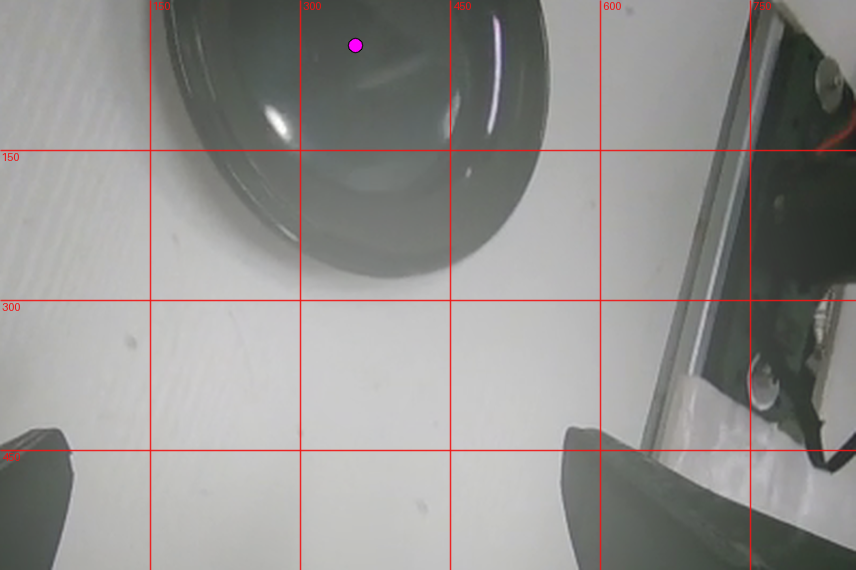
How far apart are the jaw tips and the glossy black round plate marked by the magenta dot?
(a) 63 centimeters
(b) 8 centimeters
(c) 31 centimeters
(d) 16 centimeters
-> d
